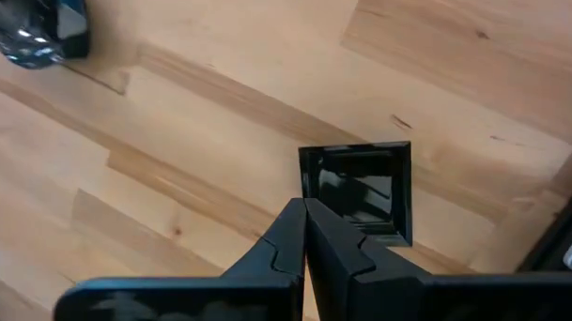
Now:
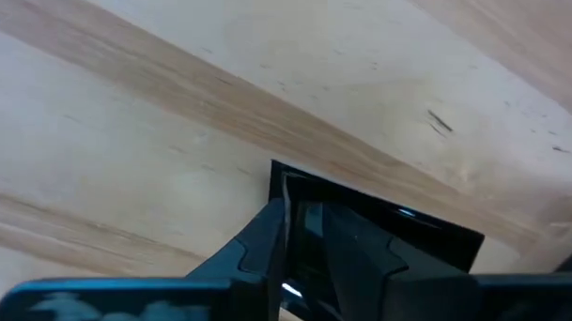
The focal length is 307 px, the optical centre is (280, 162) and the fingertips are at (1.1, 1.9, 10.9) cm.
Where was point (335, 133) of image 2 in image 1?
[336, 130]
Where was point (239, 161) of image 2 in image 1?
[281, 147]
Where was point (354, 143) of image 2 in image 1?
[348, 135]
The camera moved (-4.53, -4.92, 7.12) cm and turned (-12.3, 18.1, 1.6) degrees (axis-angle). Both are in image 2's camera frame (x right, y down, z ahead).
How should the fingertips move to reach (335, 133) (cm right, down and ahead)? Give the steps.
Same point in image 1: (336, 130)
Lens distortion: small
Without the rotation = (336, 130) rotated by (12.3, -18.1, -1.6) degrees = (236, 60)
Disparity in x = 236 - 335 = -99 px
Pixels from centre = 236 - 280 = -44 px
Depth = (focal length · move right - pixels from centre · move ahead) / disparity = (307 · (-4.53) - (-44) · 7.12) / (-99) = (-1390.71 - (-313.28)) / (-99) = -1077.43 / (-99) = 10.9 cm
Right of the camera = (x - centre x) · depth / focal length = (335 - 280) · 10.9 / 307 = 2.0 cm
Down from the camera = (y - centre y) · depth / focal length = (133 - 162) · 10.9 / 307 = -1.0 cm
Offset = (right, down, depth) - fingertips = (2.0, -1.0, 10.9) - (1.1, 1.9, 10.9) = (0.9, -2.9, 0.0) cm
Is that point where the fingertips would close? no
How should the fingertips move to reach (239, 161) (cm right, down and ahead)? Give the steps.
Same point in image 1: (281, 147)
Lens distortion: small
Without the rotation = (281, 147) rotated by (12.3, -18.1, -1.6) degrees = (177, 77)
Disparity in y = 77 - 161 = -84 px
Pixels from centre = 77 - 162 = -85 px
Depth = (focal length · move down - pixels from centre · move ahead) / disparity = (307 · (-4.92) - (-85) · 7.12) / (-84) = (-1510.44 - (-605.2)) / (-84) = -905.24 / (-84) = 10.8 cm
Right of the camera = (x - centre x) · depth / focal length = (239 - 280) · 10.8 / 307 = -1.4 cm
Down from the camera = (y - centre y) · depth / focal length = (161 - 162) · 10.8 / 307 = 0.0 cm
Offset = (right, down, depth) - fingertips = (-1.4, 0.0, 10.8) - (1.1, 1.9, 10.9) = (-2.5, -1.9, -0.1) cm
Is that point where the fingertips would close? maybe
